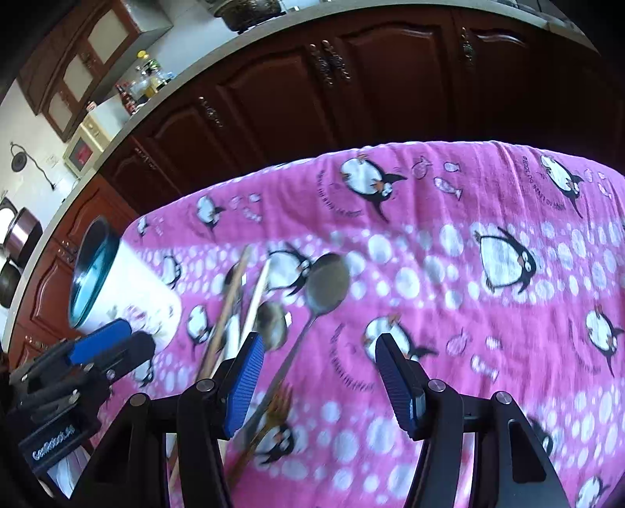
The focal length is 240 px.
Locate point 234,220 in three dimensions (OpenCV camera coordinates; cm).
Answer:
(-9.0, -6.4, 25.4)

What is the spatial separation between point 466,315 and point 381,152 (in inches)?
5.90

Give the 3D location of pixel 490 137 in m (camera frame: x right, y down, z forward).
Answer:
(0.612, -0.491, 0.568)

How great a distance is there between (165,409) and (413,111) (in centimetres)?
84.8

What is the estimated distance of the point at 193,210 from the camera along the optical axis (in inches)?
11.02

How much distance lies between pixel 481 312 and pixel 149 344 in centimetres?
22.4

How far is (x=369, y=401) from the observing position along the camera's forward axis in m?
0.14

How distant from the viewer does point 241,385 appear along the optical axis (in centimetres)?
8.1

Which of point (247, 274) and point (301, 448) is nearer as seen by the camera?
point (301, 448)

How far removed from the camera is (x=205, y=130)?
68.6cm

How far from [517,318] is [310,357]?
0.16 metres

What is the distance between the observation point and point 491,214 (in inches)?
5.91

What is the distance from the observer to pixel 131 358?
10.5 cm

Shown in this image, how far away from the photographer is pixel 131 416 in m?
0.05

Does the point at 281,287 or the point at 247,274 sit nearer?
the point at 281,287

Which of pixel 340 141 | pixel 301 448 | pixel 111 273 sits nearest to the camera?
pixel 301 448

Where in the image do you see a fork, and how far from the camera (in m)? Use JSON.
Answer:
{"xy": [274, 410], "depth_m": 0.161}

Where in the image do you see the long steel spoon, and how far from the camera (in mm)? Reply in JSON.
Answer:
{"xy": [326, 281], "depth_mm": 201}

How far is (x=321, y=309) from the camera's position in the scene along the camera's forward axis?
0.631 feet

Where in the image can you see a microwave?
(88,149)
